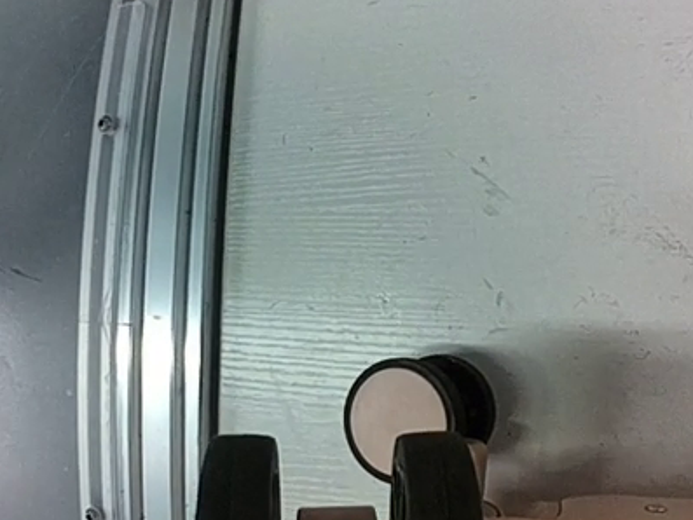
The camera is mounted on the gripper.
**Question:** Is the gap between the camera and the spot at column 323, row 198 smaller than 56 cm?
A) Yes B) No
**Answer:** A)

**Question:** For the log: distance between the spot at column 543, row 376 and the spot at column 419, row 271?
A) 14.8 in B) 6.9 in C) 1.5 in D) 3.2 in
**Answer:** D)

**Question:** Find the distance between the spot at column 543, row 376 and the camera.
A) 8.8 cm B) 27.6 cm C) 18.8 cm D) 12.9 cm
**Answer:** B)

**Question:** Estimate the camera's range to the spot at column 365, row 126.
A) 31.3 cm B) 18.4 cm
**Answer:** A)

